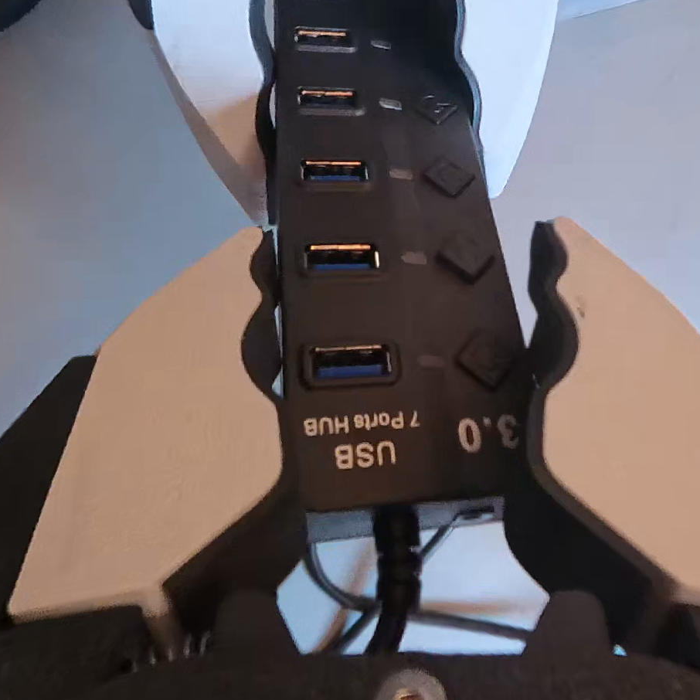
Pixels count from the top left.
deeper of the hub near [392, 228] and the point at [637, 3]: the point at [637, 3]
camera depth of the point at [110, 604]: 6.7 cm
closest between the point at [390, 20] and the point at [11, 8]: the point at [390, 20]
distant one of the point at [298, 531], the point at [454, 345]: the point at [454, 345]
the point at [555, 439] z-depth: 7.8 cm
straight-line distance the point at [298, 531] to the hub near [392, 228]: 6.7 cm
